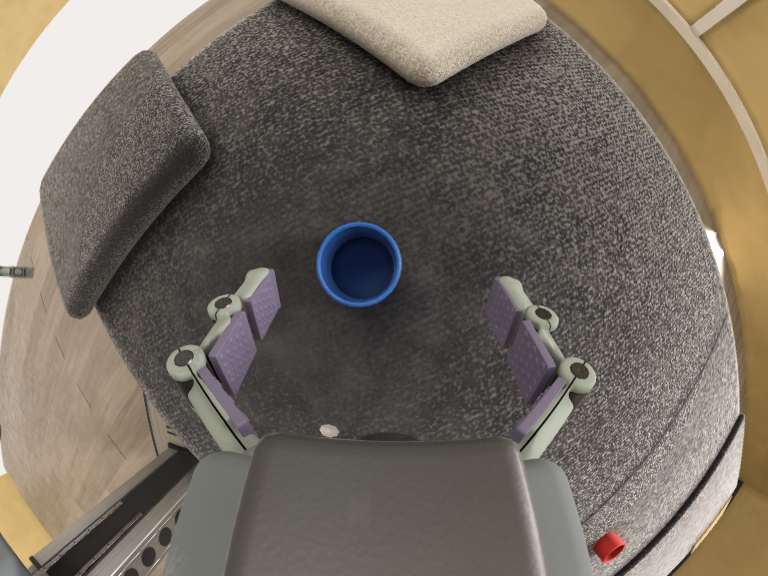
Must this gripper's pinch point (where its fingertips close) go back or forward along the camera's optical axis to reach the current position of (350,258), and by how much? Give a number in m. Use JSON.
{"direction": "forward", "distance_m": 0.115}

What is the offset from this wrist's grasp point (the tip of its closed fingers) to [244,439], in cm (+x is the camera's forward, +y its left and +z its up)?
(-7.5, 3.8, -4.0)

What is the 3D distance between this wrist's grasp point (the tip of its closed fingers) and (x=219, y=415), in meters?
0.094

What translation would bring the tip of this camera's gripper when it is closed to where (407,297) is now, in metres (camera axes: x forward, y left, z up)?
(0.119, -0.021, -0.007)

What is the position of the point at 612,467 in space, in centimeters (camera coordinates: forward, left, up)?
(26.8, -32.9, -25.8)

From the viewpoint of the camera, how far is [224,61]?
0.825 feet

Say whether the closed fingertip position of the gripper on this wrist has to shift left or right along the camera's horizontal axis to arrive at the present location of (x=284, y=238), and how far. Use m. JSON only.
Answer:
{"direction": "left", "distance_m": 0.093}

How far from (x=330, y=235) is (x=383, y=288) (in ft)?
0.241

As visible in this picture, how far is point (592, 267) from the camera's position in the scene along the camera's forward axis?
26.3cm

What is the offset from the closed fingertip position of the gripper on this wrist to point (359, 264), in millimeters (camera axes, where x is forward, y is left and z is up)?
(115, 22, 22)

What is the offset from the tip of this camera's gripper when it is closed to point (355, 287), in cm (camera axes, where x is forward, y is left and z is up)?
(11.5, 2.5, 0.2)

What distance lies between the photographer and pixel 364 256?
0.836ft

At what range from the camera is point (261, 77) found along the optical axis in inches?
9.96

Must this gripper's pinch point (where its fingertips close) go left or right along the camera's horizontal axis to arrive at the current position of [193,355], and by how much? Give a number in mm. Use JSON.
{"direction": "left", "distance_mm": 63}

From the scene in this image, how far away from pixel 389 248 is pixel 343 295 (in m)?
0.054

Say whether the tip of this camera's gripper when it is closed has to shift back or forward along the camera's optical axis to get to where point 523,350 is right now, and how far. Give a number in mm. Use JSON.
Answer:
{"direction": "back", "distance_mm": 38}

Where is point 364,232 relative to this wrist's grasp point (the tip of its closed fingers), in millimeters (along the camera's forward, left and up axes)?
(93, 16, 46)

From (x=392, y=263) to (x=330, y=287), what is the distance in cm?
6.5

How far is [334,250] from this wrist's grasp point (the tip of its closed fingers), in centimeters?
12.0

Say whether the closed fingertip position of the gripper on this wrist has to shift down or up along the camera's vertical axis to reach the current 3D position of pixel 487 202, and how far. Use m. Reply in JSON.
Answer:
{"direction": "up", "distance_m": 0.084}
